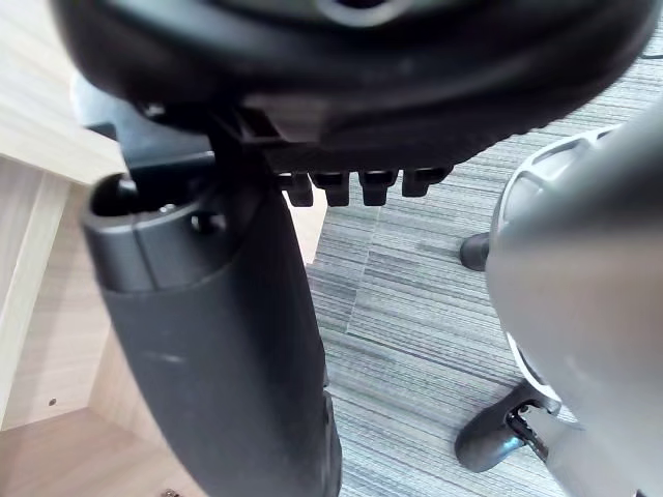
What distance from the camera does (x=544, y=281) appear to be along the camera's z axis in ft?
0.493

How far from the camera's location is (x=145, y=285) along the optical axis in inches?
1.82

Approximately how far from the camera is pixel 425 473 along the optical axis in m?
0.529

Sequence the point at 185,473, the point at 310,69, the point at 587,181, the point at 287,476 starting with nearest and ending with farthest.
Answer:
the point at 310,69
the point at 287,476
the point at 587,181
the point at 185,473

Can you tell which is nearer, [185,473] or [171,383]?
[171,383]

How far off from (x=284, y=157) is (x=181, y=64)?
0.027 metres

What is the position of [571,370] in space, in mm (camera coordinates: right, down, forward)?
(106, 53, 141)

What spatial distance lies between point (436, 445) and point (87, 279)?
66.8 cm

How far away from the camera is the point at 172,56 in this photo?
1.67 inches

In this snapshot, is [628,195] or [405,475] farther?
[405,475]

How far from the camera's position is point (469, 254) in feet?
1.778

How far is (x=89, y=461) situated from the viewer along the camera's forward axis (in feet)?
1.549

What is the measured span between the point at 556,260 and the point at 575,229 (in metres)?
0.016

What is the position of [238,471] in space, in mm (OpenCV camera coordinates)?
(-19, 42, 60)

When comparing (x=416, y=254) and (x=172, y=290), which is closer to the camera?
(x=172, y=290)

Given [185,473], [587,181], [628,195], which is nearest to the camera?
[628,195]

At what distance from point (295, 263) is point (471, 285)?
1.795 feet

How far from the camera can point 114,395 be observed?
1.931 feet

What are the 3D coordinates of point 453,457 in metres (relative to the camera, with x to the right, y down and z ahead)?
(0.193, 0.342, 0.523)

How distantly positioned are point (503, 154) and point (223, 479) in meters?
0.644

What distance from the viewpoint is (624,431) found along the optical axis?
0.413 ft

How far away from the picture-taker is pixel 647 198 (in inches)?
4.14

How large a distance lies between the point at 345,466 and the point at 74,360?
524 mm
